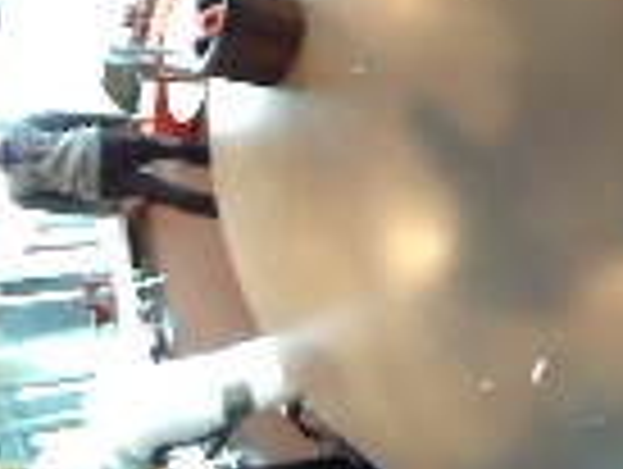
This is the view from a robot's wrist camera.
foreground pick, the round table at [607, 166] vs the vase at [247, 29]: the round table
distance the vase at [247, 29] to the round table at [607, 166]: 319 millimetres
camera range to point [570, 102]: 137 millimetres
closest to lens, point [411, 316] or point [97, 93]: point [411, 316]
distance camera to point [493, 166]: 181 millimetres
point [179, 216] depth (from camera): 3542 millimetres
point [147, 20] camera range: 286 millimetres
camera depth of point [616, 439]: 132 millimetres
